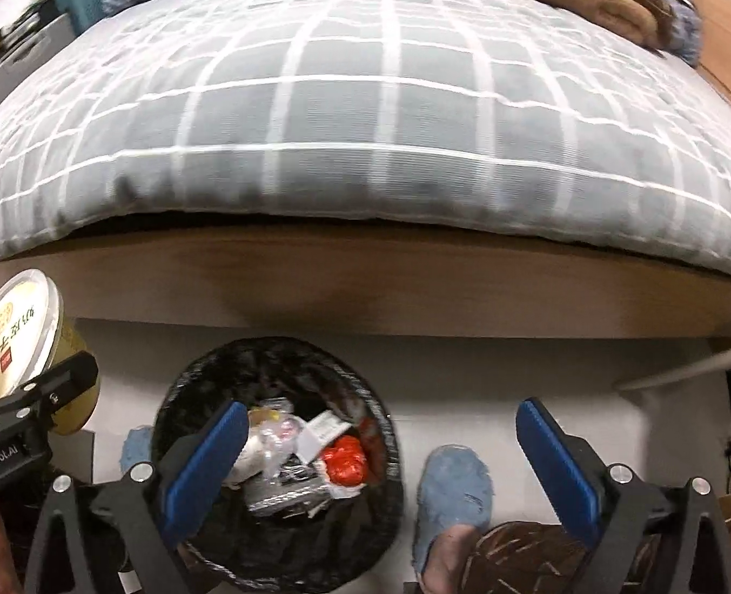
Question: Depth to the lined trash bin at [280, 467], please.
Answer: 44.5 centimeters.

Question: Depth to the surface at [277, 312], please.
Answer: 31.4 centimeters.

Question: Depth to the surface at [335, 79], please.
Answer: 13.3 centimeters.

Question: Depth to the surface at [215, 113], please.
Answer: 13.3 centimeters.

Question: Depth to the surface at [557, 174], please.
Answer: 14.1 centimeters.

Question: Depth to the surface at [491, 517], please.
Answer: 43.4 centimeters.

